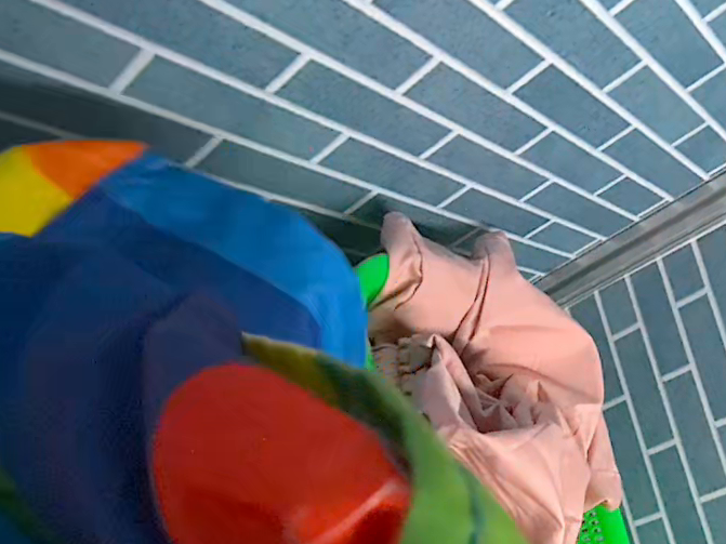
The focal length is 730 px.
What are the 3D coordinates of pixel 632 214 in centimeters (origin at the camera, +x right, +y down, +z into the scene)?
(27.4, -5.8, 72.5)

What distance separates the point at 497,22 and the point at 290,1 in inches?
4.50

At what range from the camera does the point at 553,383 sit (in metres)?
0.609

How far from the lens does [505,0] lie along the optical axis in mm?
438

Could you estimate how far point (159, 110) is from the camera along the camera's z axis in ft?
1.572

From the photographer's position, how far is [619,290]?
76.8cm

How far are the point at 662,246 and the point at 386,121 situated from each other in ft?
1.170

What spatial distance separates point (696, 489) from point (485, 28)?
477 millimetres

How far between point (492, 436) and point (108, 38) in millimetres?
269

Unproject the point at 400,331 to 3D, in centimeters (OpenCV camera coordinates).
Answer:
(3.1, 4.2, 55.6)

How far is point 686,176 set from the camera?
0.670 m

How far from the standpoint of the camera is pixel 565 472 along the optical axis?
45.5 centimetres

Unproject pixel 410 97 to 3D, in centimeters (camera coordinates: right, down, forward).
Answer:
(3.6, -10.1, 50.3)

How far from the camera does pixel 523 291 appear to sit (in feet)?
1.987

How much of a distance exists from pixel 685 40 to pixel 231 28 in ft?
0.936

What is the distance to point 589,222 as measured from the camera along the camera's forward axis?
71.9 cm

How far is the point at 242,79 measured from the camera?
468 mm
